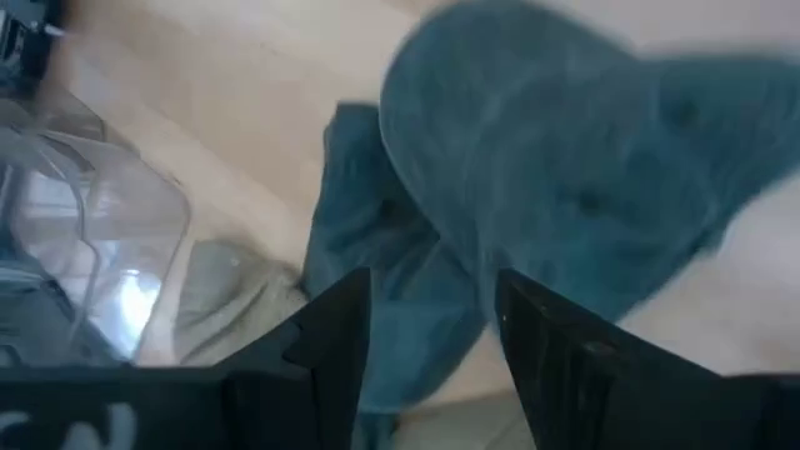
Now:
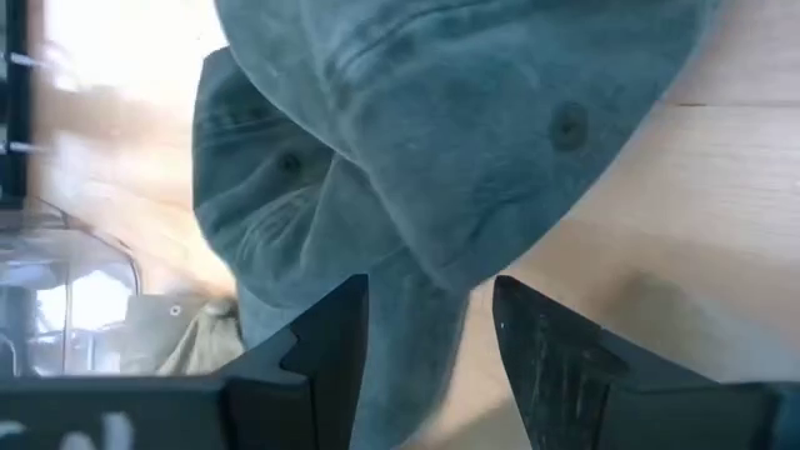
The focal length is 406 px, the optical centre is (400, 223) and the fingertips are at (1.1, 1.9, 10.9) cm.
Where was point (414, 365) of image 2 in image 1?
[443, 364]
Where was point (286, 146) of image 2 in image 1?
[389, 197]
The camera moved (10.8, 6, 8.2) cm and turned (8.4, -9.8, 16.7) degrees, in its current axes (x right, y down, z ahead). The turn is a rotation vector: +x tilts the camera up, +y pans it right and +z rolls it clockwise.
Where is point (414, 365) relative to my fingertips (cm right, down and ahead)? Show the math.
Match in image 1: (443, 364)
Lens distortion: small
Without the rotation = (443, 364) rotated by (-8.4, 9.8, -16.7) degrees = (573, 411)
Shift in x = 573 - 414 = 159 px
Pixels from centre = 573 - 400 = 173 px
Depth = (focal length × move right - pixels from centre × move ahead) / shift = (406 × 10.8 - 173 × 8.2) / 159 = (4384.8 - 1418.6) / 159 = 2966.2 / 159 = 18.7 cm
Right of the camera = (x - centre x) × depth / focal length = (414 - 400) × 18.7 / 406 = 0.6 cm
Down from the camera = (y - centre y) × depth / focal length = (365 - 223) × 18.7 / 406 = 6.5 cm
Offset = (right, down, depth) - fingertips = (0.6, 6.5, 18.7) - (1.1, 1.9, 10.9) = (-0.5, 4.6, 7.8) cm
Between the fingers? no
